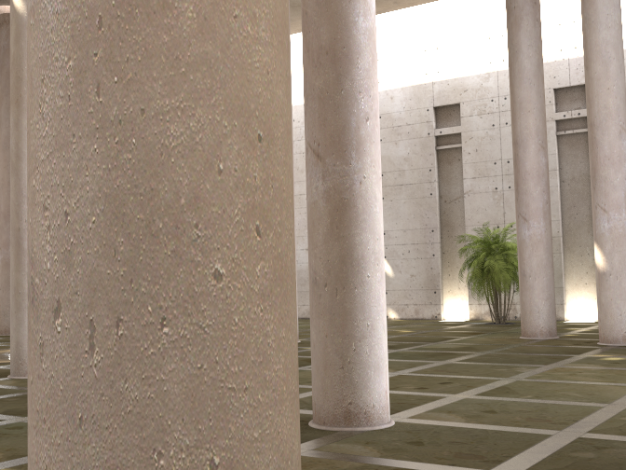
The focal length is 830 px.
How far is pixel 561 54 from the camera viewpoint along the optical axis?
26479 millimetres

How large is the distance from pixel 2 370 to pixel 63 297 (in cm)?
1375

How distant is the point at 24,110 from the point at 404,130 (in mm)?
17753

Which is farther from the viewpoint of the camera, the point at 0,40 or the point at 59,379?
the point at 0,40

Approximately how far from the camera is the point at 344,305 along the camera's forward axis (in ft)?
27.3

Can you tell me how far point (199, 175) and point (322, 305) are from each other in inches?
249

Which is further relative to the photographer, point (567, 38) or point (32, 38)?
point (567, 38)

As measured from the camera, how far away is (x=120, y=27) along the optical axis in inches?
84.3

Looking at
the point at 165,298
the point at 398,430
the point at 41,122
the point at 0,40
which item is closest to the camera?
the point at 165,298

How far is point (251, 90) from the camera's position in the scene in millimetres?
2266

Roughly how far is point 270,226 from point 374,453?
206 inches

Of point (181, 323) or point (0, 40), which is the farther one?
point (0, 40)

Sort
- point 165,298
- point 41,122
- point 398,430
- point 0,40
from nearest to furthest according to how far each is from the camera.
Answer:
point 165,298
point 41,122
point 398,430
point 0,40

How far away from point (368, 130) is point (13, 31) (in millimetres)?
8167

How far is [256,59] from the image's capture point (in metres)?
2.29

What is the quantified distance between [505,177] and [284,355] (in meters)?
25.9

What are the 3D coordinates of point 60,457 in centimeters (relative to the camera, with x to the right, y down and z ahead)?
(-66, 58, 215)

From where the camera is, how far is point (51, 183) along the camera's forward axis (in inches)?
86.7

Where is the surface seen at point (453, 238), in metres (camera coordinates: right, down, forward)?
(4.79, 0.11, 28.51)

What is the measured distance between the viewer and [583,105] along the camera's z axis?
86.2 feet

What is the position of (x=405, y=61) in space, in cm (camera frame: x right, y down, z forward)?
(330, -619, 2946)

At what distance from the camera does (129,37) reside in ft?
7.02

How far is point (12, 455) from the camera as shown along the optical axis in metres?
7.33
